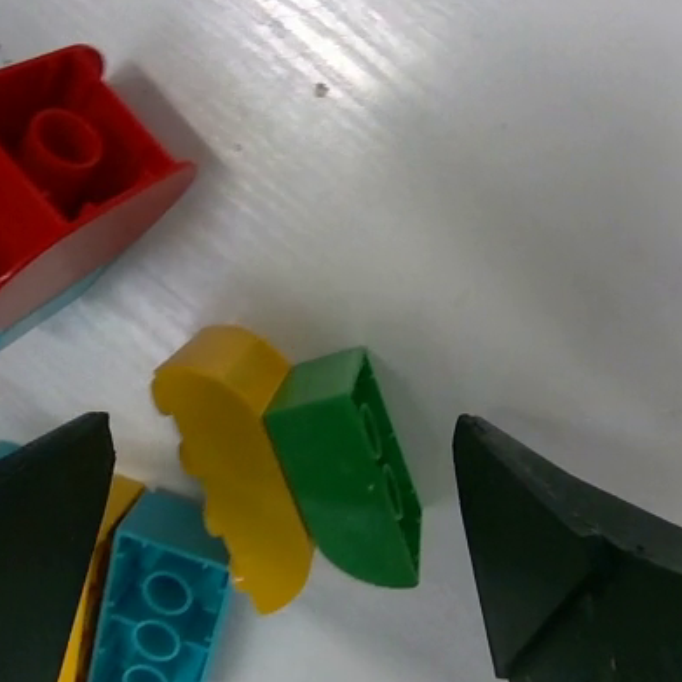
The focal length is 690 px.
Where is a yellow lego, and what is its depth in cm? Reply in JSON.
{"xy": [218, 382], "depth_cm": 14.2}
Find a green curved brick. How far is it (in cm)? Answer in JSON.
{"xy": [328, 422], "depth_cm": 14.0}
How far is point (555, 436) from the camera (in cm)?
16.5
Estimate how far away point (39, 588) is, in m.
0.110
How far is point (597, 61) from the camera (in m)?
0.139
